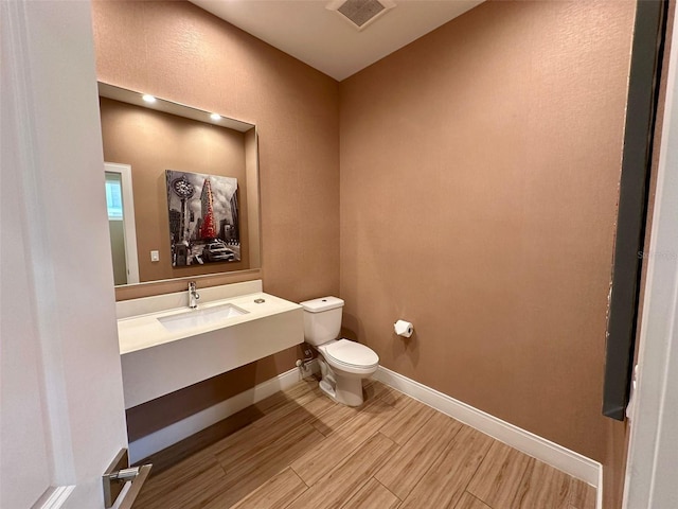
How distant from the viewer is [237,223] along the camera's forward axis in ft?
6.54

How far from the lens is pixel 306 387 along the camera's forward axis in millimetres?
2311

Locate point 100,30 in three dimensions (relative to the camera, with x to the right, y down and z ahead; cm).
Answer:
(-122, -114, 138)

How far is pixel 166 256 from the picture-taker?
1701 millimetres

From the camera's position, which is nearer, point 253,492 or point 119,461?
point 119,461

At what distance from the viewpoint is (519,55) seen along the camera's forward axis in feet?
5.09

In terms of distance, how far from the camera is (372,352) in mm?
2086

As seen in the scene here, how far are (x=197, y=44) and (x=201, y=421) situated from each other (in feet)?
8.06

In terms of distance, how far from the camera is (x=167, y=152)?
1684 mm

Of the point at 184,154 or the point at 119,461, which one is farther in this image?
the point at 184,154

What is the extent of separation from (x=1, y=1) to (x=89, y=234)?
302 mm

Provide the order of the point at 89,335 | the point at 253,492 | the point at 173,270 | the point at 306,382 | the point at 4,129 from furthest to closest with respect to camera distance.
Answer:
the point at 306,382 > the point at 173,270 > the point at 253,492 > the point at 89,335 > the point at 4,129

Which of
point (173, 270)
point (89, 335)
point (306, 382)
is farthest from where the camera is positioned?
point (306, 382)

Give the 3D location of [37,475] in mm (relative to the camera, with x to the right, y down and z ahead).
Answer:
(-378, 277, 340)

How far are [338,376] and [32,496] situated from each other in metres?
1.94

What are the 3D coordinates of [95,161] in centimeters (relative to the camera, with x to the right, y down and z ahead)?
(-44, -17, 49)

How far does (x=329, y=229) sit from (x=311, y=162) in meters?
0.61

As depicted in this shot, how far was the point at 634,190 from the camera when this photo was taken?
0.56 m

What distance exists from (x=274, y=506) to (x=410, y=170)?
220 cm

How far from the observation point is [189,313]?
1681mm

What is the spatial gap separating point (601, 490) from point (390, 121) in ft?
8.39

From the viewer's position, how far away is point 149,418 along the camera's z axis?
1639 millimetres

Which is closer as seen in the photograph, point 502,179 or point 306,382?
point 502,179
